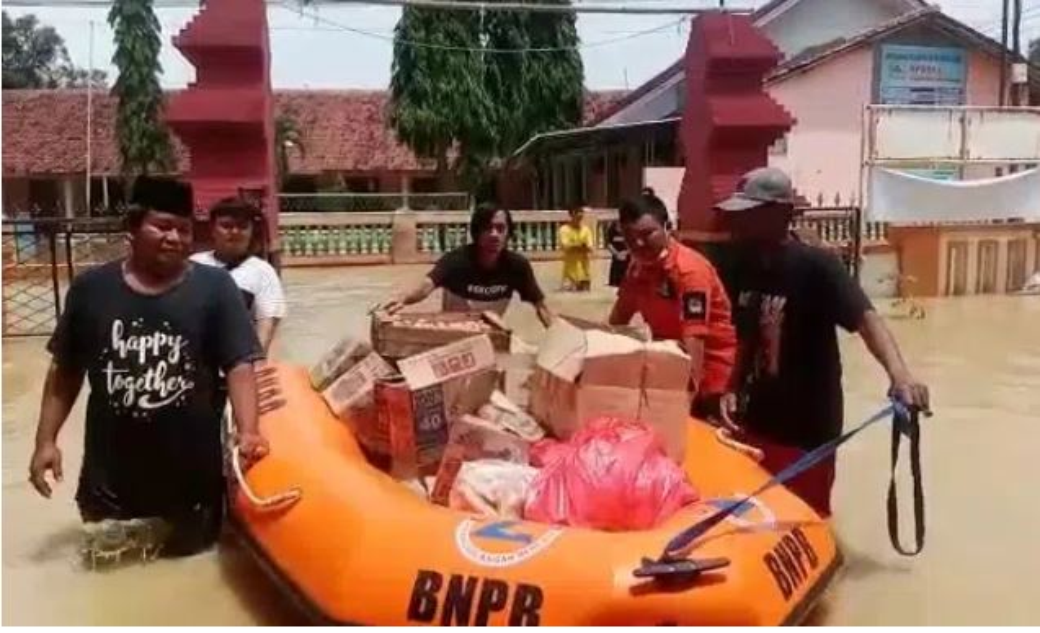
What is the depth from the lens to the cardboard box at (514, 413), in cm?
434.8
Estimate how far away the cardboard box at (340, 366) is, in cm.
499.6
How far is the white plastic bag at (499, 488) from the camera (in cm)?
392.6
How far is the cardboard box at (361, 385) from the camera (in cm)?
462.9
